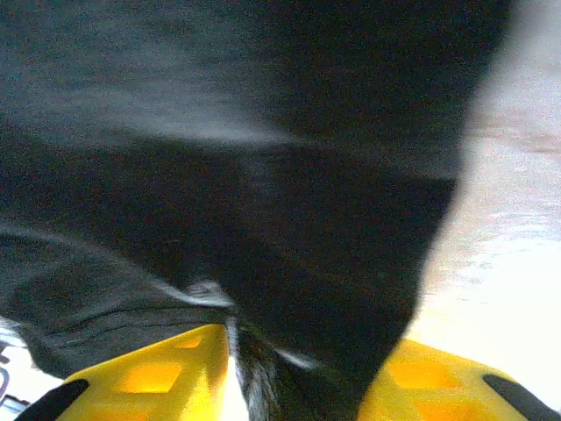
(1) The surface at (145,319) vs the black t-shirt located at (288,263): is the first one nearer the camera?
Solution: Nope.
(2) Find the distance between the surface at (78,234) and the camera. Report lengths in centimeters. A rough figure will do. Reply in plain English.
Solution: In this image, the depth of the surface at (78,234) is roughly 8cm.
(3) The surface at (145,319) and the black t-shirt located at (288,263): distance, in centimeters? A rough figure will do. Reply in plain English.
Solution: A string stretched from the surface at (145,319) to the black t-shirt located at (288,263) would measure 5cm.
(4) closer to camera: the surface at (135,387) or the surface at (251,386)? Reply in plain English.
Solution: Out of the surface at (135,387) and the surface at (251,386), closest to the camera is the surface at (135,387).
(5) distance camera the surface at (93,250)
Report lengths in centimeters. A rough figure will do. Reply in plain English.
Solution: The surface at (93,250) has a depth from the camera of 8cm.
